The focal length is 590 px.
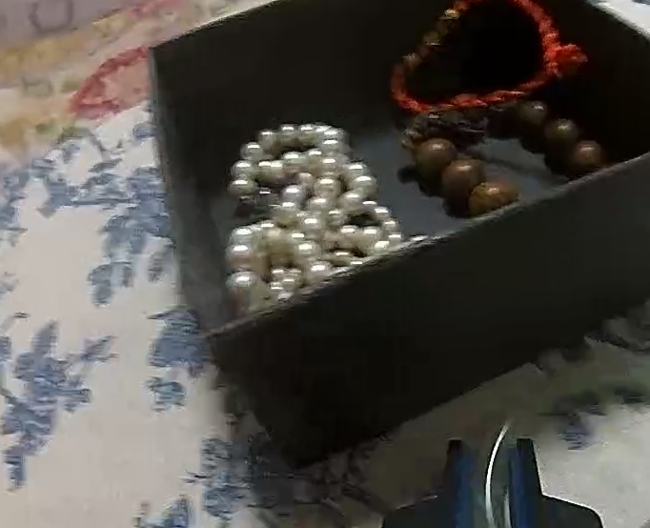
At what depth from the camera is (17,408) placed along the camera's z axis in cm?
16.7

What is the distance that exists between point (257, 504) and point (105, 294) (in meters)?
0.095

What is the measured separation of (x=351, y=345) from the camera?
0.106 meters

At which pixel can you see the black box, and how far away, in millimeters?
[493, 284], 109 millimeters

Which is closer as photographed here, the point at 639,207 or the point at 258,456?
the point at 639,207

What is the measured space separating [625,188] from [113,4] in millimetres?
2035

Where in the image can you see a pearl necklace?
[302,217]

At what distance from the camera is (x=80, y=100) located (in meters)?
0.970

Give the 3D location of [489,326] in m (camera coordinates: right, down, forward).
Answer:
(0.034, 0.013, 0.119)

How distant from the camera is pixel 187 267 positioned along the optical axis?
0.103 meters

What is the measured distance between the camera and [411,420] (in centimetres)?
13.6

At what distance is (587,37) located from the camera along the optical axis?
0.156 meters

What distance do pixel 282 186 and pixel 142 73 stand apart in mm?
901

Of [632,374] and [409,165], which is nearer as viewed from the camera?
[632,374]

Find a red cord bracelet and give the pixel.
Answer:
[483, 55]

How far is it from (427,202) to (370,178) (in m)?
0.020

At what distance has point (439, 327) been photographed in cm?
11.2

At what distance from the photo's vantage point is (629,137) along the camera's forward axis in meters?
0.151

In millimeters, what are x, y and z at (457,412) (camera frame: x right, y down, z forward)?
(31, 35, 135)

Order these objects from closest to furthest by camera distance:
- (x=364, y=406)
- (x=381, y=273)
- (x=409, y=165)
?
(x=381, y=273) → (x=364, y=406) → (x=409, y=165)
